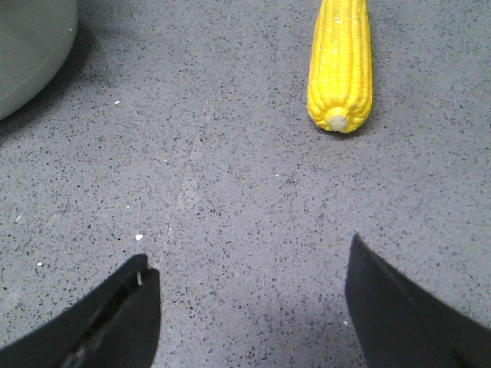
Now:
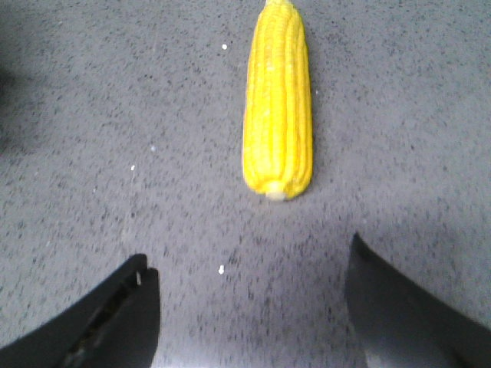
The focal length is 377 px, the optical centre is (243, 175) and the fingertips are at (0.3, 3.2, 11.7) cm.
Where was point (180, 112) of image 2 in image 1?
[248, 66]
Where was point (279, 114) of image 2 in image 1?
[346, 52]
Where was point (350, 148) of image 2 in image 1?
[404, 103]
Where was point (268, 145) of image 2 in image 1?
[335, 74]
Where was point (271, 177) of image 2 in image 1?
[336, 101]
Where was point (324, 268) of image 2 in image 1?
[376, 194]
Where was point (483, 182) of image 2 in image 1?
out of view
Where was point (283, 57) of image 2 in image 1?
[350, 15]
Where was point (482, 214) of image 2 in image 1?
out of view
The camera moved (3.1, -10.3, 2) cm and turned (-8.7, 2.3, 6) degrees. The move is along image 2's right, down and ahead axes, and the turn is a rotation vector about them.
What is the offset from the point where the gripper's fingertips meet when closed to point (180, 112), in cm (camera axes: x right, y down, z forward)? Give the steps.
In image 1: (248, 66)
Lens distortion: small
Corrected for the turn = (248, 66) rotated by (8.7, -2.3, -6) degrees = (217, 1)
Disparity in y = 1 − 112 = -111 px
Pixels from centre = 1 − 175 = -174 px
Depth = (focal length × move down − pixels from centre × move ahead) ÷ disparity = (377 × (-10.3) − (-174) × 2) ÷ (-111) = (-3883.1 − (-348)) ÷ (-111) = -3535.1 ÷ (-111) = 31.8 cm
Right of the camera = (x − centre x) × depth ÷ focal length = (180 − 243) × 31.8 ÷ 377 = -5.3 cm
Down from the camera = (y − centre y) × depth ÷ focal length = (112 − 175) × 31.8 ÷ 377 = -5.3 cm
Offset = (right, down, depth) − fingertips = (-5.3, -5.3, 31.8) − (0.3, 3.2, 11.7) = (-5.6, -8.5, 20.1) cm
If I closed now, would that point be between the fingertips? no
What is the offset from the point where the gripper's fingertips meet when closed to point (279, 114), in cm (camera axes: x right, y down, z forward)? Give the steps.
In image 1: (346, 52)
Lens distortion: small
Corrected for the turn = (346, 52) rotated by (8.7, -2.3, -6) degrees = (319, -24)
Disparity in y = -24 − 114 = -138 px
Pixels from centre = -24 − 175 = -199 px
Depth = (focal length × move down − pixels from centre × move ahead) ÷ disparity = (377 × (-10.3) − (-199) × 2) ÷ (-138) = (-3883.1 − (-398)) ÷ (-138) = -3485.1 ÷ (-138) = 25.3 cm
Right of the camera = (x − centre x) × depth ÷ focal length = (279 − 243) × 25.3 ÷ 377 = 2.4 cm
Down from the camera = (y − centre y) × depth ÷ focal length = (114 − 175) × 25.3 ÷ 377 = -4.1 cm
Offset = (right, down, depth) − fingertips = (2.4, -4.1, 25.3) − (0.3, 3.2, 11.7) = (2.1, -7.3, 13.6) cm
If I closed now, would that point be between the fingertips? no
